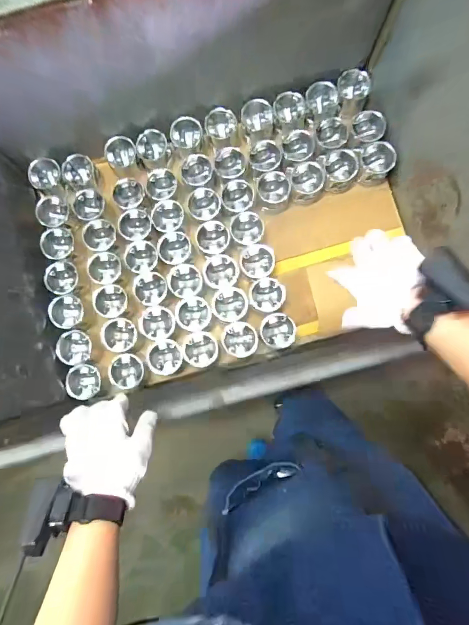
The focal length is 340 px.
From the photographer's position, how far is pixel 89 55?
710 millimetres

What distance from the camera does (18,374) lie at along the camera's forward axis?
30.81 inches

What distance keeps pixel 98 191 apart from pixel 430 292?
971mm

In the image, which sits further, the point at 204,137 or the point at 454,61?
the point at 204,137

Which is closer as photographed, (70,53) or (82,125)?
(70,53)

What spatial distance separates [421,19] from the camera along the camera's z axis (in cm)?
75.3

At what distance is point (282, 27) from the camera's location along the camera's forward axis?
926mm

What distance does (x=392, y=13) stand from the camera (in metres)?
0.82

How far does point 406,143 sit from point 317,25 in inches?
15.65

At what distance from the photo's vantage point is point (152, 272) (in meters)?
0.95

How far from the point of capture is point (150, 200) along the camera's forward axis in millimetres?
983

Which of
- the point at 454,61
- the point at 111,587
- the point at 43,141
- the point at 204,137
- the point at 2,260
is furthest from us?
the point at 43,141

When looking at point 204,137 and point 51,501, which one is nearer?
point 51,501

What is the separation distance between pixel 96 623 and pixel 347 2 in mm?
1277

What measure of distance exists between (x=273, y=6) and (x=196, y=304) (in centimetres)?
80.7

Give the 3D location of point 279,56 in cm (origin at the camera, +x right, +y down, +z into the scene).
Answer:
(12.9, -72.9, 97.5)

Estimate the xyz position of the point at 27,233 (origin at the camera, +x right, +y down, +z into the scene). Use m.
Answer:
(-0.607, -0.233, 1.003)

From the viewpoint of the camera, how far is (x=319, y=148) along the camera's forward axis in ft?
3.29

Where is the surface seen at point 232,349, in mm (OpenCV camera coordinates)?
(-5, 102, 936)

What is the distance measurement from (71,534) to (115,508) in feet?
0.15

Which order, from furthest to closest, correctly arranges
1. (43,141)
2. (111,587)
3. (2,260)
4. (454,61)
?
(43,141) → (2,260) → (454,61) → (111,587)

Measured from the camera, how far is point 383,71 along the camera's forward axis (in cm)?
91.2

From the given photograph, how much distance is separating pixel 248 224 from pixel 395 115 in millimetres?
487
